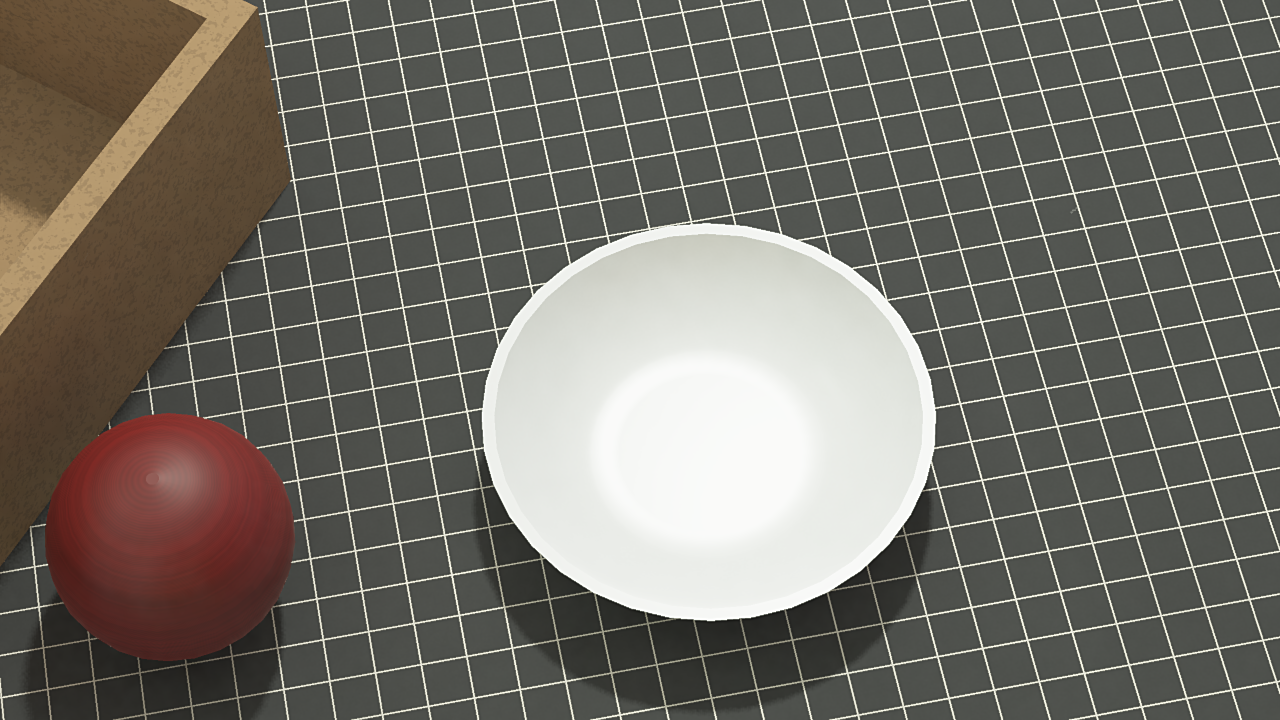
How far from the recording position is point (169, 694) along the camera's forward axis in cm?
73.2

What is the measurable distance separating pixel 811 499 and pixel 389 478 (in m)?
0.104

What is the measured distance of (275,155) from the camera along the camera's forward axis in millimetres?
789

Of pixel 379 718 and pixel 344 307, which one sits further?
pixel 344 307

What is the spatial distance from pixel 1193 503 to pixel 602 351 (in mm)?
150

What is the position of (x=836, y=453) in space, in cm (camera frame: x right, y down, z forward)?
(4.8, 2.3, 75.7)

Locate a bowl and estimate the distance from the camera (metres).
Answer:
[708,421], 0.763 metres

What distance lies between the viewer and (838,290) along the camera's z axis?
764 mm

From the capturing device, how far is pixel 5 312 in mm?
698

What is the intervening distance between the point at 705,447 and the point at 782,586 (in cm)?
4.7

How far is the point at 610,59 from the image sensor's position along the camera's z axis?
2.702 ft

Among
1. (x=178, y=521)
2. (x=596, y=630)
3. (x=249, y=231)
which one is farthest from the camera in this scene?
(x=249, y=231)

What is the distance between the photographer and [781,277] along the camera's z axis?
77.0 centimetres

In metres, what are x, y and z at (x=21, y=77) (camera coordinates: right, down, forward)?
(-0.164, -0.075, 0.819)

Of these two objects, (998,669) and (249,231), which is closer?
(998,669)

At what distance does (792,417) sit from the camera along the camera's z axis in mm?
764

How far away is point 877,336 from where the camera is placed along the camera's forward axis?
0.759m

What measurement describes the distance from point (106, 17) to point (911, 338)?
0.215 m
